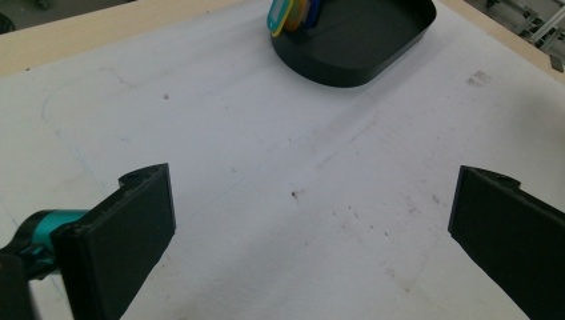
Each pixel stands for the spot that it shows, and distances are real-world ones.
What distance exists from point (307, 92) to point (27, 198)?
0.866 ft

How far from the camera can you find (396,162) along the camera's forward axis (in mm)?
301

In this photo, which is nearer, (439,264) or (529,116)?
(439,264)

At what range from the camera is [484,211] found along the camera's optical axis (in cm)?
8.2

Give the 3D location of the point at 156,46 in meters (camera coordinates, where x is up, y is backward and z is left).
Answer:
(0.124, -0.313, 0.137)

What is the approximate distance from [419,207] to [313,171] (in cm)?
10.8

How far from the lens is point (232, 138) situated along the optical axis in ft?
0.894

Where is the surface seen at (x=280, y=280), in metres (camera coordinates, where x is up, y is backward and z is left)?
(-0.090, -0.216, 0.002)

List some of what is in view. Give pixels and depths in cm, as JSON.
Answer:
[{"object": "tags", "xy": [289, 14], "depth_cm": 34.0}, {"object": "tray", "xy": [373, 40], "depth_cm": 40.7}]

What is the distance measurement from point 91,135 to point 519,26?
252.6cm

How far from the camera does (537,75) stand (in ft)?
1.513

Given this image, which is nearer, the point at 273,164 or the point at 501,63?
the point at 273,164

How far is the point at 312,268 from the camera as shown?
0.226 m

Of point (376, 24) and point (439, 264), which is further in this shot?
point (376, 24)

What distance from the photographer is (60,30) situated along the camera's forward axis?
0.982 feet

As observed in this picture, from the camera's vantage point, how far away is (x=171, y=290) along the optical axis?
0.198 meters

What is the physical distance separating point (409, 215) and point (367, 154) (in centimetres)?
7.2

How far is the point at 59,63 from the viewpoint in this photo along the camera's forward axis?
0.898ft
